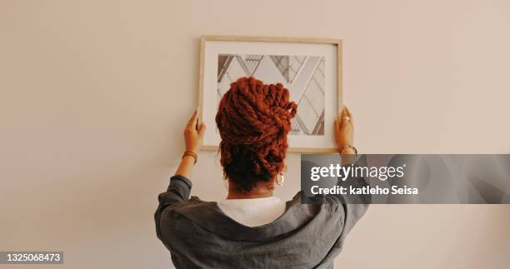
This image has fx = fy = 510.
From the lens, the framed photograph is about 1.90 meters away.
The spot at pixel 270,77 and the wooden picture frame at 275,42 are 0.14 meters apart.
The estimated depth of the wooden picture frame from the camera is 1.91 meters.
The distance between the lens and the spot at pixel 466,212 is 1.88 meters.
